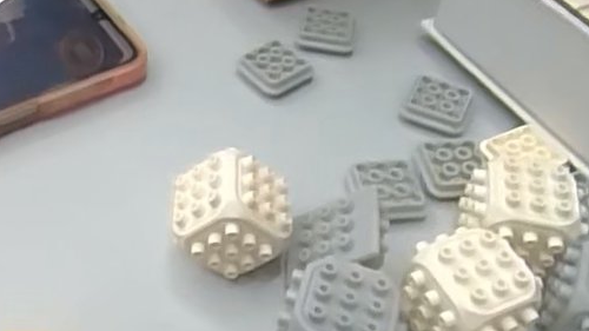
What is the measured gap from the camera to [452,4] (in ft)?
1.154

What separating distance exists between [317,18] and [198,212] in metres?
0.148

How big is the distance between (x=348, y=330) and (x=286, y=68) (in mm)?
146

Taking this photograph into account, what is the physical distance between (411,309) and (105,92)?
15.8 centimetres

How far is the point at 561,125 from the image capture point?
1.152 feet

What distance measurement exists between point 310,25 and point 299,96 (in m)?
0.044

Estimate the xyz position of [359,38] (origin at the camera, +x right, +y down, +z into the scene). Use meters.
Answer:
(0.031, -0.061, 0.367)

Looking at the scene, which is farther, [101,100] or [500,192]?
[101,100]

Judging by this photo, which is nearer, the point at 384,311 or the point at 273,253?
the point at 384,311

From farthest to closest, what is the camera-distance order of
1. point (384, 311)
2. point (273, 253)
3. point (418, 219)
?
point (418, 219) > point (273, 253) > point (384, 311)

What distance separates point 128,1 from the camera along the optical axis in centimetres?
37.7

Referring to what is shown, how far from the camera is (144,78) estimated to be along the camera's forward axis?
331mm

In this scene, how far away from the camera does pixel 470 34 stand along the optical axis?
35.3 cm

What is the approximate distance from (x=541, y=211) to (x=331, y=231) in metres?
0.069

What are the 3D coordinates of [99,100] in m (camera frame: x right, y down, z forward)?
(-0.085, -0.028, 0.321)

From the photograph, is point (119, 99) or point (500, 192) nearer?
point (500, 192)

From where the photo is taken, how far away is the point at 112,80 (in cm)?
32.0

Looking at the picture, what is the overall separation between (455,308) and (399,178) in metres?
0.074

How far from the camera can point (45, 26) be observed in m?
0.338

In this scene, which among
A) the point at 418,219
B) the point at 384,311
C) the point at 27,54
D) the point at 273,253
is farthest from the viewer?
the point at 27,54

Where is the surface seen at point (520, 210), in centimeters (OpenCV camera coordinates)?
(7.4, 1.5, 26.6)

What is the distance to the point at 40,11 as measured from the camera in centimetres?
34.4

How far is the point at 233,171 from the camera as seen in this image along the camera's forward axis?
25.4 centimetres
